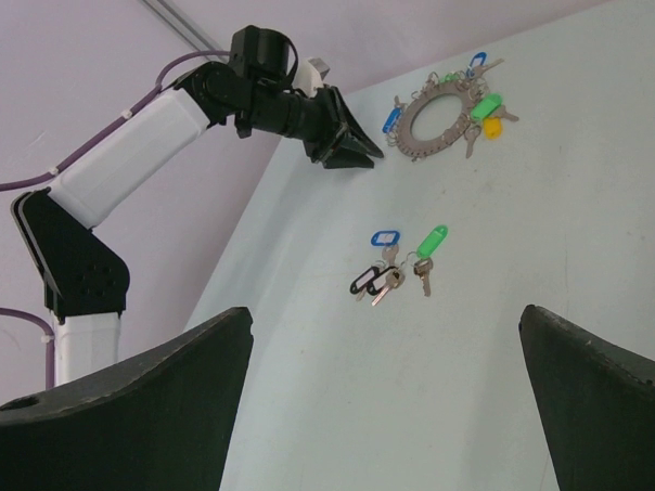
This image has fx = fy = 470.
Q: How far is the green-tagged key @ (429, 244) beyond where the jaws currently end, along the gripper axis (centimeters)?
A: Around 28.8 centimeters.
Q: For the green-tagged key @ (429, 244), what's the left/right correction for the gripper (centimeters)?
A: 5.0 centimeters right.
